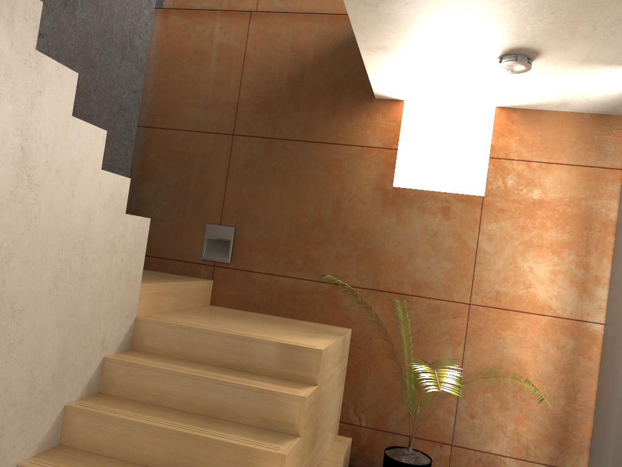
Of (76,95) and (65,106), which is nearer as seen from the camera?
(65,106)

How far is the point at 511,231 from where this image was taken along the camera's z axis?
3.49 m

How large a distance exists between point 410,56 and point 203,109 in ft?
5.70

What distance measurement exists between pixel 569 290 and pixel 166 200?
2853mm

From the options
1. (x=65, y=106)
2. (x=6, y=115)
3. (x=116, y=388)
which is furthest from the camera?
(x=116, y=388)

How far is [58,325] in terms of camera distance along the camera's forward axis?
7.62 ft

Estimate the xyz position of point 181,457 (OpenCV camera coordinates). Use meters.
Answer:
(-0.55, 0.96, 2.30)

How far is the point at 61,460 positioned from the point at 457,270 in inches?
98.2

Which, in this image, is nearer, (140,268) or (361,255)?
(140,268)

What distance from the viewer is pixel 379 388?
3608 millimetres

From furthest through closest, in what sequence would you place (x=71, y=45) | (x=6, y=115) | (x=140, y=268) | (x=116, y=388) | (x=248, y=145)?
(x=248, y=145) > (x=71, y=45) > (x=140, y=268) > (x=116, y=388) > (x=6, y=115)

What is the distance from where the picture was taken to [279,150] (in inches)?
153

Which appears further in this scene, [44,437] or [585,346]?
[585,346]

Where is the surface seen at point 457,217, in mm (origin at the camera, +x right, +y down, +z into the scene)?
(973, -103, 3572)

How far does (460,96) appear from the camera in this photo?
346 cm

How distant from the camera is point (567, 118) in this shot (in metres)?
3.46

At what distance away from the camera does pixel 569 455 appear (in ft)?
10.9

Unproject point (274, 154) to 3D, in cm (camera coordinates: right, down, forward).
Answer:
(-26, -57, 388)

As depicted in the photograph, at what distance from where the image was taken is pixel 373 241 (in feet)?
12.1

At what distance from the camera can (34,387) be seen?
223cm

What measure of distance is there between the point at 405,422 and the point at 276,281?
1278 millimetres

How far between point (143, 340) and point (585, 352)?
8.70ft

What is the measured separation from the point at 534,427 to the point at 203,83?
3.29m
